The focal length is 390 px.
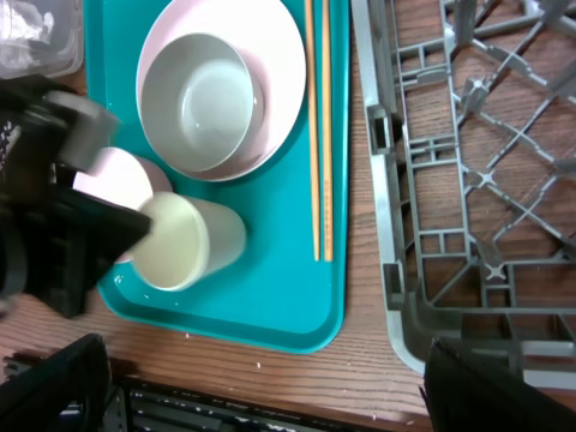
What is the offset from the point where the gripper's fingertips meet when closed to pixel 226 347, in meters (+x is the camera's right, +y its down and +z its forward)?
(-0.060, 0.106, 0.318)

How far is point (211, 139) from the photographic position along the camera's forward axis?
381mm

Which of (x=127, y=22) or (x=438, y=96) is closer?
(x=438, y=96)

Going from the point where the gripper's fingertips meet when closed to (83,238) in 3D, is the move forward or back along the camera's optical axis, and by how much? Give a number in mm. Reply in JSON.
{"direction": "forward", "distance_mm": 122}

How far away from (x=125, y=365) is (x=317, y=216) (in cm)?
31.8

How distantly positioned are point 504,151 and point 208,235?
0.22 meters

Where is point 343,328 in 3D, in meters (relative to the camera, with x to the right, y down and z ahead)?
(0.051, 0.103, 0.360)

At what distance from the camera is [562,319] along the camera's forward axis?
273 mm

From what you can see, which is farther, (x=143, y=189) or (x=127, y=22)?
(x=127, y=22)

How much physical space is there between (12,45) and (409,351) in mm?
477

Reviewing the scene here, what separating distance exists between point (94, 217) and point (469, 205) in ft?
0.88

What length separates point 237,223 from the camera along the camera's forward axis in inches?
14.20

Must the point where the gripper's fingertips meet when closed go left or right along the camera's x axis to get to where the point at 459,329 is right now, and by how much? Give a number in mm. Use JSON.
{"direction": "right", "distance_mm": 121}

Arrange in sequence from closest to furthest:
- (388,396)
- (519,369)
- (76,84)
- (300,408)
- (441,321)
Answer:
1. (519,369)
2. (441,321)
3. (388,396)
4. (300,408)
5. (76,84)

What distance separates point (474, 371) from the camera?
0.08 metres

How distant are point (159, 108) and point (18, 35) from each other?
0.19m

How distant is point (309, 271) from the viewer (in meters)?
0.36

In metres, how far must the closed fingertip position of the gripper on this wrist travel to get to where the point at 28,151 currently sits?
0.19

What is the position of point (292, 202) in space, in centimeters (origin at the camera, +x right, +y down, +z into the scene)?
(0.3, -1.3, 36.4)

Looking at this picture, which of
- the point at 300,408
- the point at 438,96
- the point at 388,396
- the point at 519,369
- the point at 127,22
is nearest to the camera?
the point at 519,369

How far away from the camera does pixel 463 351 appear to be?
0.09m

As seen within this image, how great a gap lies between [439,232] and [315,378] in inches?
7.27

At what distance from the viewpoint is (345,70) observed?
0.32m

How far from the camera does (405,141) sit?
306 millimetres

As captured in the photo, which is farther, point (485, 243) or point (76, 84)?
point (76, 84)

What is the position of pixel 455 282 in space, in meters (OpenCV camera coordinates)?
(0.129, 0.052, 0.309)

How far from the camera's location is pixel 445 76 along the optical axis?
28.8 cm
